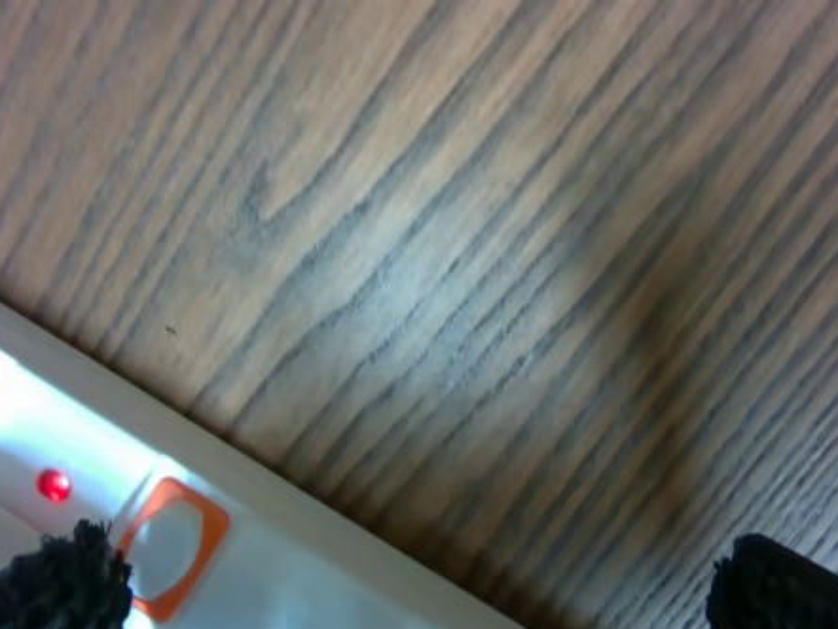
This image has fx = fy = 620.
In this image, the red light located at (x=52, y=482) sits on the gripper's left.
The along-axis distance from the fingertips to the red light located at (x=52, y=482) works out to 0.7 in.
